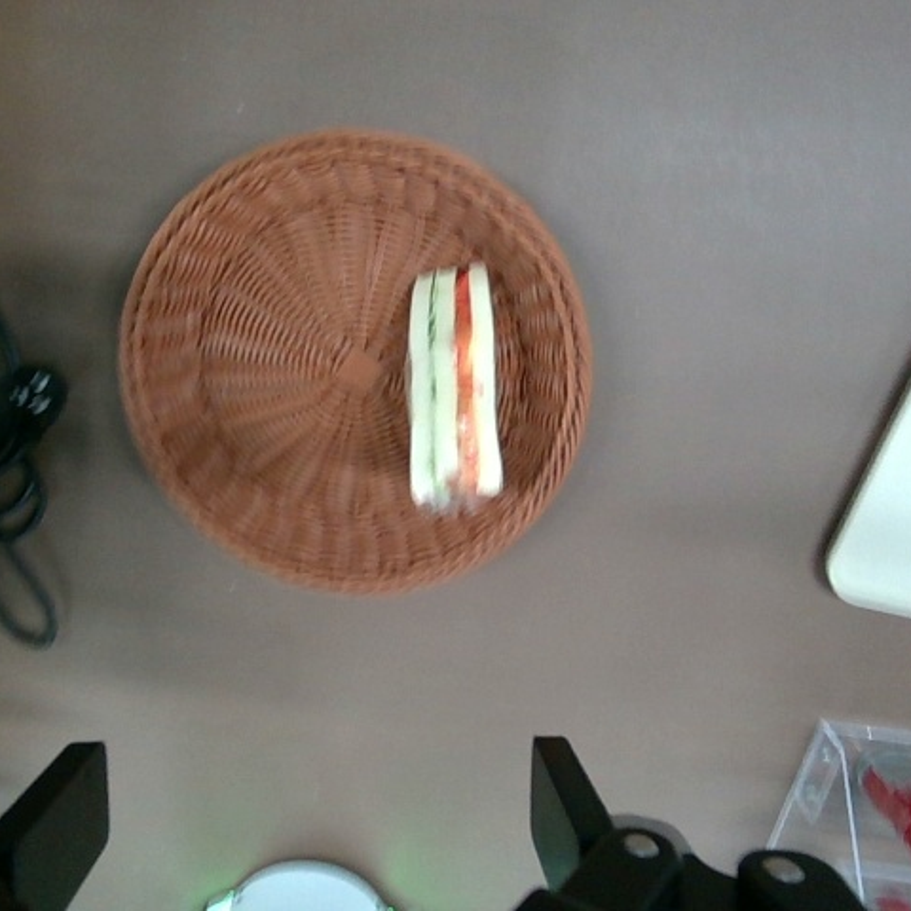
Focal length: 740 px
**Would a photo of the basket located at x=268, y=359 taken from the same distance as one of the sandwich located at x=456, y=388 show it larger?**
yes

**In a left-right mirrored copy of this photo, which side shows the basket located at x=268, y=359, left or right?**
right

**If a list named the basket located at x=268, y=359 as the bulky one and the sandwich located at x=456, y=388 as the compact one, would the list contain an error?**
no

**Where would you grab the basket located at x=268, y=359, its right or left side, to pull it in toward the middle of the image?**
right

